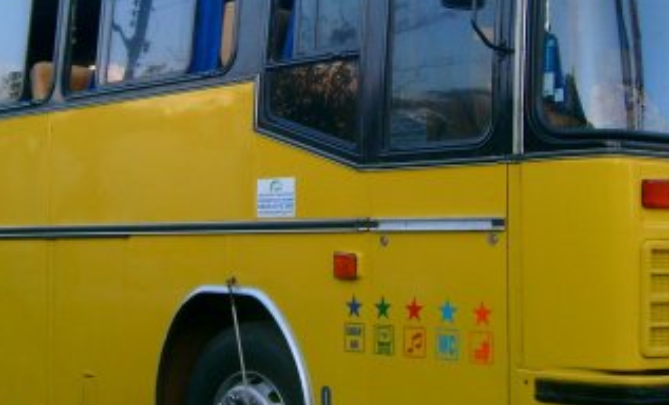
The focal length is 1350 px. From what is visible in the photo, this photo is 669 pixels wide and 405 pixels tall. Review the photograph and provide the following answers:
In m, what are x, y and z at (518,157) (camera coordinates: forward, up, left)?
(5.26, 0.18, -0.71)

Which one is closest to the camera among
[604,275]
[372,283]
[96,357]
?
[604,275]

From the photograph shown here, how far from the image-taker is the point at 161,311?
709 centimetres

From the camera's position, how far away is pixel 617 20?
526 centimetres

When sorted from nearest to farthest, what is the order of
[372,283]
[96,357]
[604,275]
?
[604,275]
[372,283]
[96,357]

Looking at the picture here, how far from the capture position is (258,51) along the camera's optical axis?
21.7 ft

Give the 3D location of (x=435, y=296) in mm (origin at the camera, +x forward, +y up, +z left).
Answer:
(5580, -387, -417)

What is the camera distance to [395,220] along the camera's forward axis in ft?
18.9

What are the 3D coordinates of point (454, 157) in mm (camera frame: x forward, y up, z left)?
(5529, 186, -492)

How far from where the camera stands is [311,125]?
6258mm

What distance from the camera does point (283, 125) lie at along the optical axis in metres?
6.41

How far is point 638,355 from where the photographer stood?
16.3 feet

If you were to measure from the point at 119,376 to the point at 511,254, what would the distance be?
2.90m

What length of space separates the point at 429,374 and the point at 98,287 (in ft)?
8.68

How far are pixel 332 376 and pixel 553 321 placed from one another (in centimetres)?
128

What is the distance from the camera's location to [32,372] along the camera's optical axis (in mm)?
8098

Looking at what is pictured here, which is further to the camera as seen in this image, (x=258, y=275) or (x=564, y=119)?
(x=258, y=275)

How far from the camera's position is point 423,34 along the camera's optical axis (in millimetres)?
5777

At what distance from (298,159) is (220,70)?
0.83 meters

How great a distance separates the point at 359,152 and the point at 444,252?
692 millimetres

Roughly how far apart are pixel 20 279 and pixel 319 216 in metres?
2.84

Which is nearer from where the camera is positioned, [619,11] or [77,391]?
[619,11]
